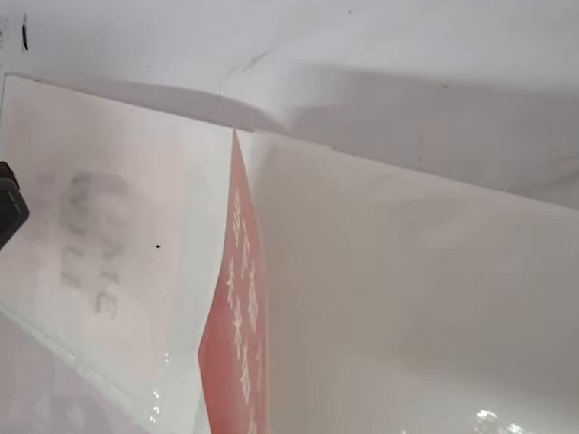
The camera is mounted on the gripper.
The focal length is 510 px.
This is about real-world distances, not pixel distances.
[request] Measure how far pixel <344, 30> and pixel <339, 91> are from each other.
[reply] around 19 mm
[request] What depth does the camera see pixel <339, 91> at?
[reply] around 186 mm
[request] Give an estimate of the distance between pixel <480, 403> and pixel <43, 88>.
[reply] around 244 mm
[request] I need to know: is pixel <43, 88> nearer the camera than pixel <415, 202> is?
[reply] no
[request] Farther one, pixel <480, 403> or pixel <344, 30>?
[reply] pixel <344, 30>
